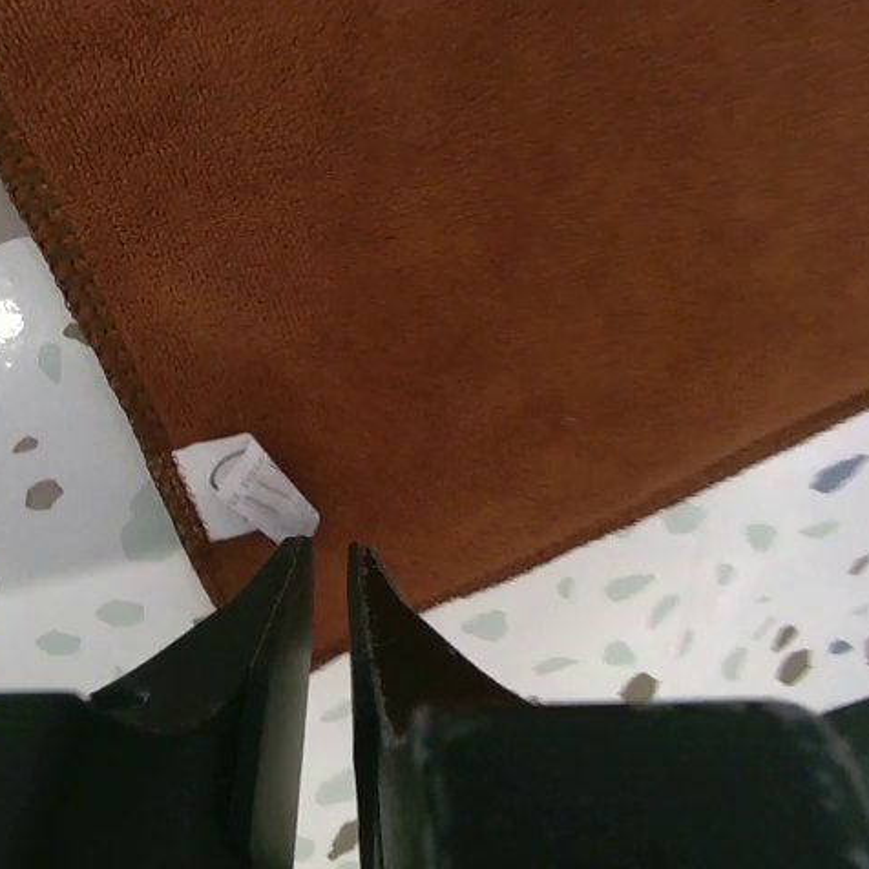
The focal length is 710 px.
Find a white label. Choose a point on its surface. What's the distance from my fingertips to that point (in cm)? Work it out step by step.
Where the fingertips would meet: pixel (328, 554), depth ≈ 14.8 cm
White label: pixel (240, 490), depth ≈ 15.4 cm
Ahead = object depth − fingertip depth = 15.4 − 14.8 = 0.6 cm
Right of the fingertips ≈ -1.9 cm
Down from the fingertips ≈ -1.3 cm
Straight-line distance = √(ahead² + right² + down²) = √(0.6² + (-1.9)² + (-1.3)²) = 2.4 cm
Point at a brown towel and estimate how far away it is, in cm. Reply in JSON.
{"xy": [521, 261], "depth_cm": 15.1}
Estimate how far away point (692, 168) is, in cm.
15.2
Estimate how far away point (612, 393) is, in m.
0.175
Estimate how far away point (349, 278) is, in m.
0.142
